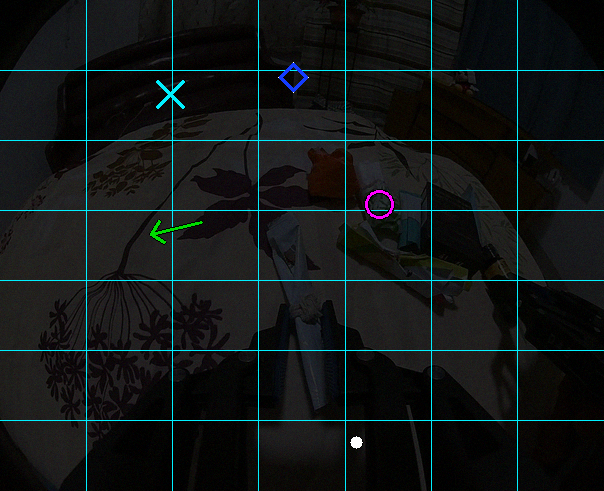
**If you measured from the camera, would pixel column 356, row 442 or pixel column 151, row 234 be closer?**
Pixel column 356, row 442.

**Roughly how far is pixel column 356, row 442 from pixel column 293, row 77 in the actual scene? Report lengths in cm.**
192.1 centimetres.

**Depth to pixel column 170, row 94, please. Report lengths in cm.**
124.2 centimetres.

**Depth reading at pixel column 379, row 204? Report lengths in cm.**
15.6 centimetres.

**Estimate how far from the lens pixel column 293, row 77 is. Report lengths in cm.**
137.1 centimetres.

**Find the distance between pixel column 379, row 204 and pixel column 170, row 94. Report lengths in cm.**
194.8 centimetres.

